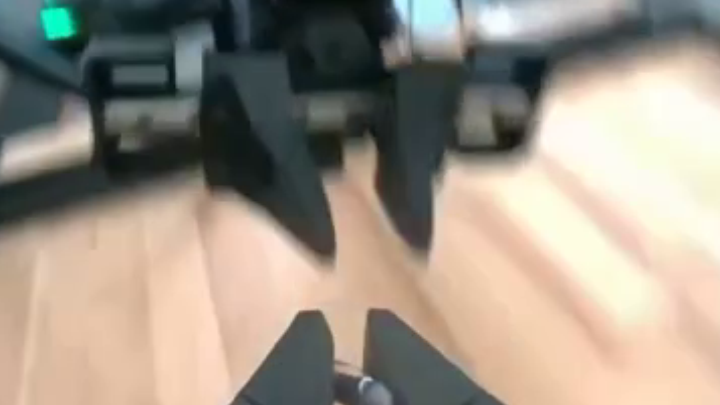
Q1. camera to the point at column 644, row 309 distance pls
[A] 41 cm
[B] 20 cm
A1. A

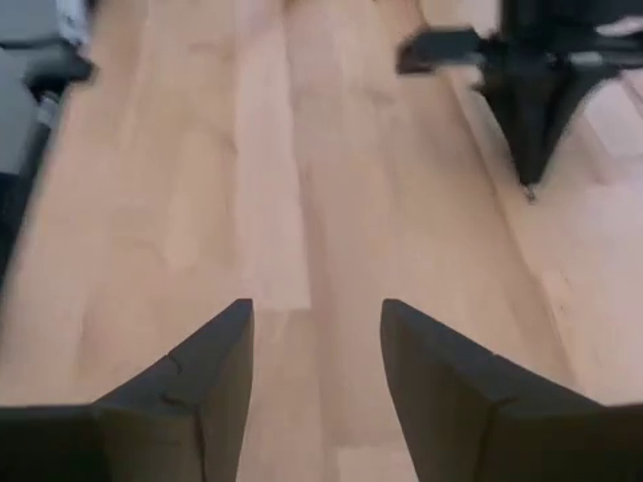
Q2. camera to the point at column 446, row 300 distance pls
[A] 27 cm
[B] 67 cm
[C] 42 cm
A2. A

